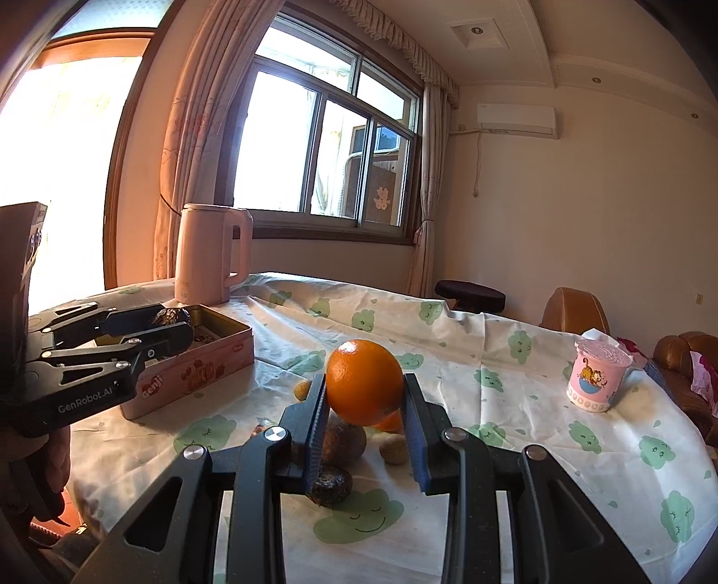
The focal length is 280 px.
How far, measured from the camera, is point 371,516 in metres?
0.154

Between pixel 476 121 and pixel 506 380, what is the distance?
110.50 inches

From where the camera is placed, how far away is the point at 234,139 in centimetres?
105.9

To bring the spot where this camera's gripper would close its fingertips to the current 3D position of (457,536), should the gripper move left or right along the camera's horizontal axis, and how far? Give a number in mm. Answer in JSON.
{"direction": "right", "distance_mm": 20}

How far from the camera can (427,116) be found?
1.985m

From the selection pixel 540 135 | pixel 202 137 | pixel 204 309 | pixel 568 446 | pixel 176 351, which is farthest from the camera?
pixel 540 135

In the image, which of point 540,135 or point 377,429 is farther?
point 540,135

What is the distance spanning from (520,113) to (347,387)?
2.843 m

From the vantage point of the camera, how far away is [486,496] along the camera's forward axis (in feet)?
0.169

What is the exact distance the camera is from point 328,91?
1.389 m

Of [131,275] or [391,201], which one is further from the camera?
[391,201]

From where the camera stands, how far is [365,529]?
142 mm

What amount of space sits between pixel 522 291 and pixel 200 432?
2.562 metres

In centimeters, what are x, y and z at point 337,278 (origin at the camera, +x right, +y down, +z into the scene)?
(-17.0, -21.0, 186.9)

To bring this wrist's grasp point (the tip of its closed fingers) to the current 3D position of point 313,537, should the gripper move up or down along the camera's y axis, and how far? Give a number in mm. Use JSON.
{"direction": "down", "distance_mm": 110}

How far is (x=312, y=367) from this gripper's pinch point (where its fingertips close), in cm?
23.7

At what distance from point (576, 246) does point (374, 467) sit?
2.508 metres

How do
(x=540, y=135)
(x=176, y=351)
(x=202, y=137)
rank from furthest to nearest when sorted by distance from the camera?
(x=540, y=135) → (x=202, y=137) → (x=176, y=351)

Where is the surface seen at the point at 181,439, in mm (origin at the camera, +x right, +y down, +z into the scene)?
(-159, 114, 184)

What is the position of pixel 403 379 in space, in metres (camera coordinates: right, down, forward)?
(0.017, 0.029, 0.111)

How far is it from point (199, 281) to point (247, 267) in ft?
0.362

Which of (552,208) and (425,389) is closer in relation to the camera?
(425,389)

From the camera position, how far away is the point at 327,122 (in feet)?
5.051

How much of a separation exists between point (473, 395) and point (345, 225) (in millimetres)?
1767

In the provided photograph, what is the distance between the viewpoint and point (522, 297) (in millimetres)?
2196

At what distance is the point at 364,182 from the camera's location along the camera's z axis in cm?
189.8

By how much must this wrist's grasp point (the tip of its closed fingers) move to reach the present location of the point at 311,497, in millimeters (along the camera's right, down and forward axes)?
(-36, 91, 24)
